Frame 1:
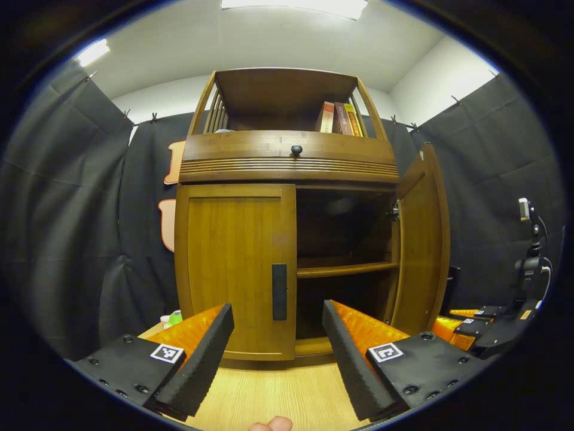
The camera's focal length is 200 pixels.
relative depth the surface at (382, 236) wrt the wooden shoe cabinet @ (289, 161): 0.09 m.
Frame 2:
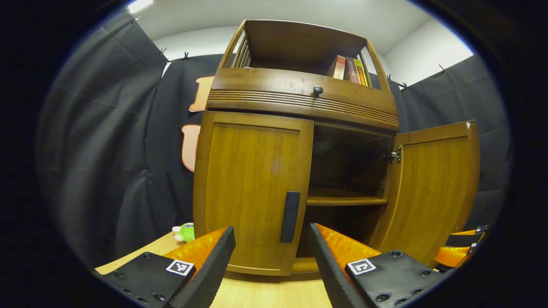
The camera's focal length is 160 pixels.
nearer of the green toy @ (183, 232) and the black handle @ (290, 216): The black handle.
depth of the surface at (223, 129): 0.38 m.
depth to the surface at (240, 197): 0.37 m.
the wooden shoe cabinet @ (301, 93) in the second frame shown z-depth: 0.39 m.
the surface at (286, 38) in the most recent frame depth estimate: 0.60 m.
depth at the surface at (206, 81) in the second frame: 0.90 m.
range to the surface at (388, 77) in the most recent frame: 0.99 m.
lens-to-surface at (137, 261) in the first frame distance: 0.81 m.
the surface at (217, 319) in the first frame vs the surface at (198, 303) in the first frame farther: The surface at (198, 303) in the first frame.
